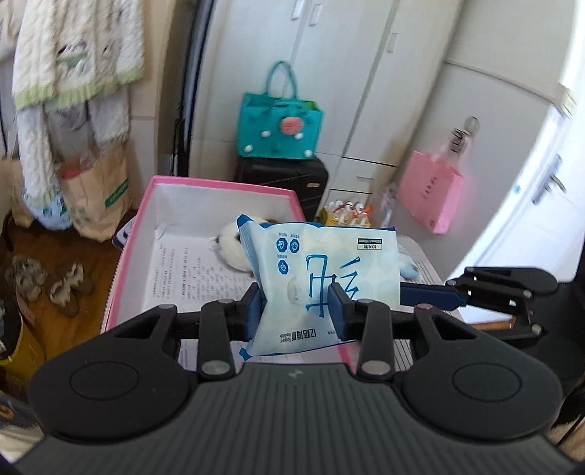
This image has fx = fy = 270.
| 3D distance between the teal felt bag @ (280, 128) and the black suitcase @ (285, 179) | 19.0 cm |
| 3D distance between the brown paper bag @ (99, 194) and the pink paper bag @ (430, 194) | 131.2 cm |
| 3D distance between the spot at pixel (322, 332) and the pink box @ (219, 187) | 27.5 cm |
| 3D distance between the spot at pixel (382, 48) and the white plush toy @ (230, 246) | 106.5 cm |
| 3D distance between the spot at pixel (157, 167) and the spot at pixel (208, 84) | 51.4 cm |
| 3D distance between the spot at pixel (85, 198) and the spot at pixel (382, 42) | 132.9 cm |
| the pink paper bag @ (430, 194) depth value | 103.1 cm |
